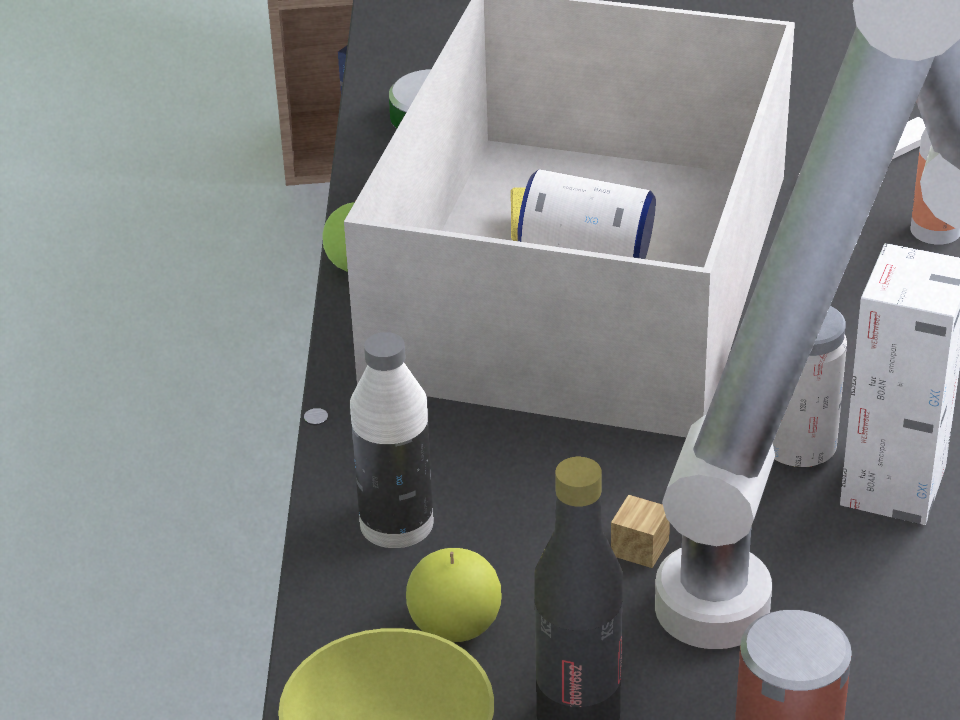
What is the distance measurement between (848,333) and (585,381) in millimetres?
263

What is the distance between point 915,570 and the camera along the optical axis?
1.67 m

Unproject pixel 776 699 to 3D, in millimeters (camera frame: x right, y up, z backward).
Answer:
(196, -225, -1441)

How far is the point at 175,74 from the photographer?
378.8 cm

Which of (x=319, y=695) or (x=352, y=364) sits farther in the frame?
(x=352, y=364)

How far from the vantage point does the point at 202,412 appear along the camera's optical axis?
3.06m

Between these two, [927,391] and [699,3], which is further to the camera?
[699,3]

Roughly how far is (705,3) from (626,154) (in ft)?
1.06

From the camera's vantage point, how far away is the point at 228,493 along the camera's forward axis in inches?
115.14

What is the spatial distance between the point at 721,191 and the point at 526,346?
0.38 metres

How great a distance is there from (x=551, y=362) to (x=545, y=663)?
0.35 meters

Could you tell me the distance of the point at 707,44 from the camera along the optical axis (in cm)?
201.9

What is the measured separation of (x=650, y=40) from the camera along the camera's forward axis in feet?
6.67

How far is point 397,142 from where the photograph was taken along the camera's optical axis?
1.85 metres

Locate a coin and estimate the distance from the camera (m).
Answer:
(316, 416), 1.827 m

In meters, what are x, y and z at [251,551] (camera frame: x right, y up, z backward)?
(-0.298, -0.250, -2.834)

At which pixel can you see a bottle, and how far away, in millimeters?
(578, 605), 1451 millimeters

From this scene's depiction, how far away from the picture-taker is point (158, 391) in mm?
3100

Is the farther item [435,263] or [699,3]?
[699,3]
